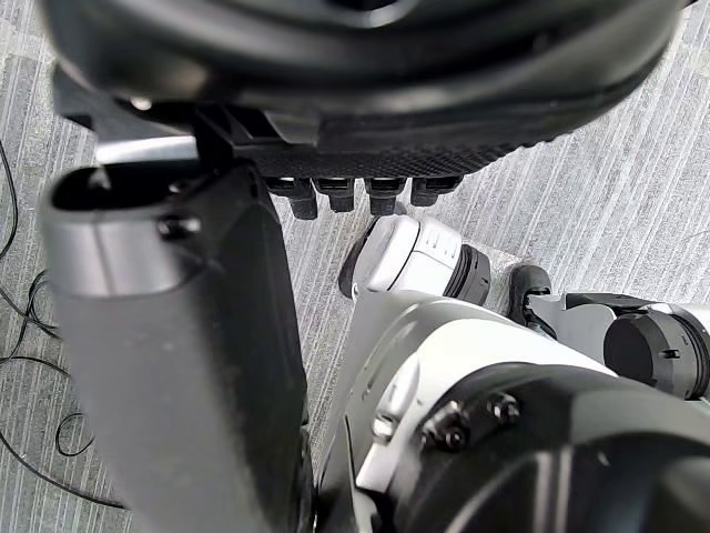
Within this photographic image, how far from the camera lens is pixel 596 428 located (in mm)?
66

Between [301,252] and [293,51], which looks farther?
[301,252]

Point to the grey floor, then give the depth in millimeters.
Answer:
[622, 211], 640 millimeters

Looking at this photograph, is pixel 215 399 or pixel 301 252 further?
pixel 301 252

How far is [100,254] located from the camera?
42 millimetres

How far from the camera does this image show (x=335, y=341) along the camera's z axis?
2.252 feet

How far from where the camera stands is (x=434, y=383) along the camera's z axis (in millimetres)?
99

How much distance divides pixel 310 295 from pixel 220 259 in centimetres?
62.9

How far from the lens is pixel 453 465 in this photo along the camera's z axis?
0.252 feet

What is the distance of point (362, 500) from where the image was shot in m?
0.09

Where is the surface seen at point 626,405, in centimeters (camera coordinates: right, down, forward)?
(5.7, 2.9, 7.1)

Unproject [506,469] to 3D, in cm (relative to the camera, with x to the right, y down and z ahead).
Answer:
(2.9, 4.0, 6.7)

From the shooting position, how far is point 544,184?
2.071ft

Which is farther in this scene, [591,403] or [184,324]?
[591,403]

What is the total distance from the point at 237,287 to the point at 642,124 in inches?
32.65

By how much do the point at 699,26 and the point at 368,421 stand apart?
93.5 cm

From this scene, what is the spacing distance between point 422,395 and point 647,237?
77.9 centimetres

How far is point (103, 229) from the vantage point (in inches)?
1.61
